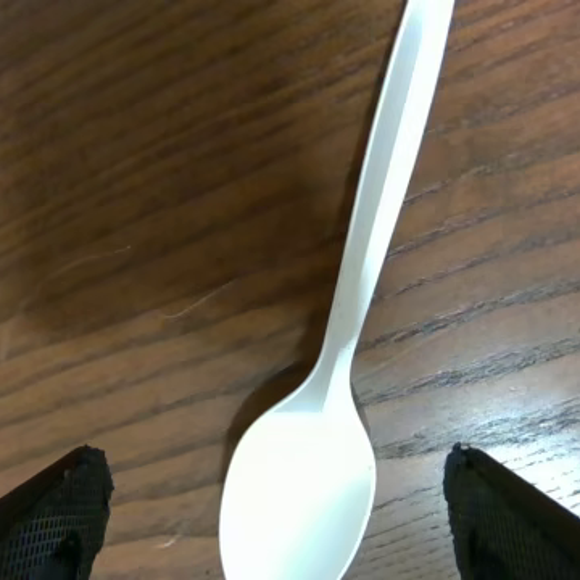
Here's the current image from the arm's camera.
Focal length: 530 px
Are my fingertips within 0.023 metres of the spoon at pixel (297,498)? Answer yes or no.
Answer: No
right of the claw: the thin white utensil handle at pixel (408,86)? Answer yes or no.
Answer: Yes
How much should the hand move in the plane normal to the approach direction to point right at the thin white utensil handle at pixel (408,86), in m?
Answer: Shift 0.032 metres right and 0.062 metres up.
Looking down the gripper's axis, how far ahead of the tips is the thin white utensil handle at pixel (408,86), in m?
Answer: 0.058 metres ahead.
